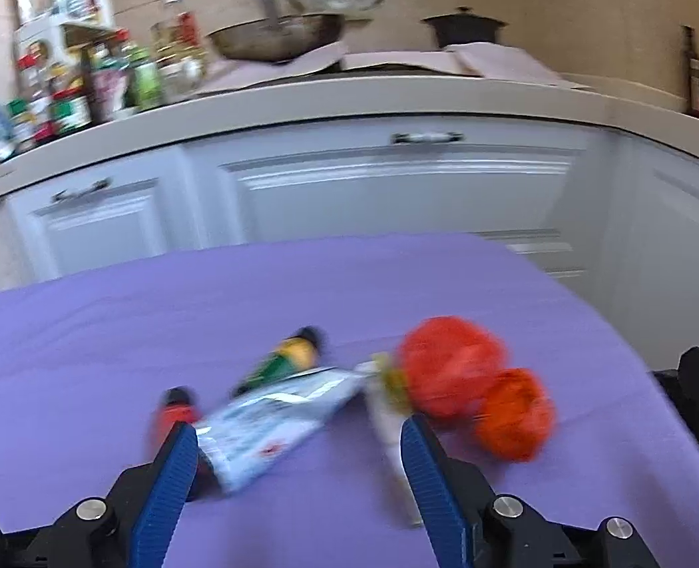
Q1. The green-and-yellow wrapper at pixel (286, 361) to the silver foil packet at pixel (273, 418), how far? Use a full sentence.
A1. The silver foil packet at pixel (273, 418) lies at a distance from the green-and-yellow wrapper at pixel (286, 361) of about 53 millimetres.

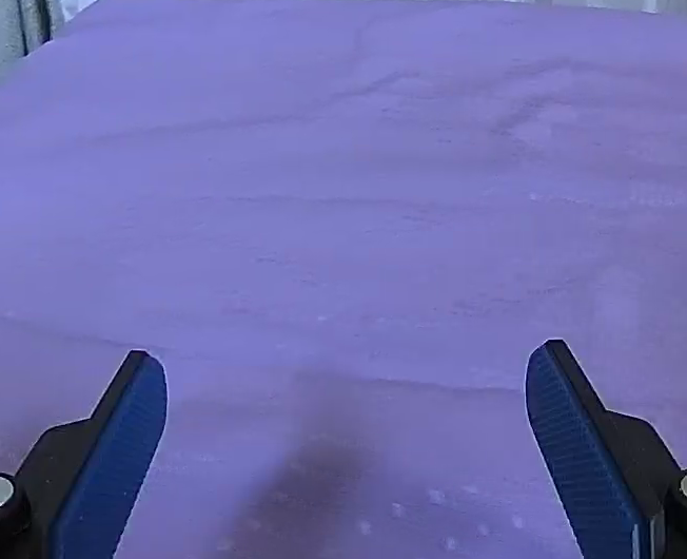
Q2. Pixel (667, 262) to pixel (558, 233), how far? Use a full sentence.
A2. Pixel (558, 233) lies at a distance from pixel (667, 262) of about 42 millimetres.

